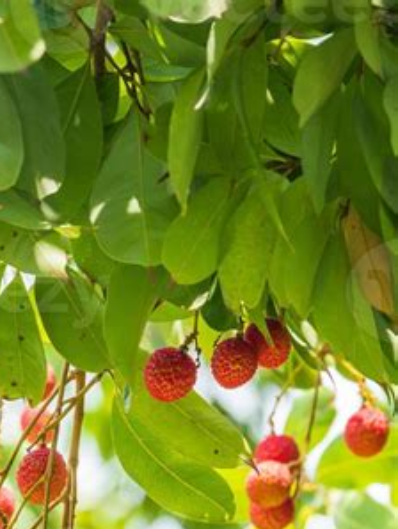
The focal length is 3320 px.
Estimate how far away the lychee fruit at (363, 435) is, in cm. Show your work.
Edge pixels: (366, 404), (366, 458)
Physical span ≈ 3.5 cm
Span in pixels = 458 − 404 = 54 px
Depth = focal length × physical span ÷ span in pixels = 3320 × 3.5 ÷ 54 = 215.2 cm
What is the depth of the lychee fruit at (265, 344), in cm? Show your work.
Edge pixels: (251, 323), (273, 370)
Physical span ≈ 2.9 cm
Span in pixels = √((273 − 251)² + (370 − 323)²) = 52 px
Depth = focal length × physical span ÷ span in pixels = 3320 × 2.9 ÷ 52 = 185.2 cm
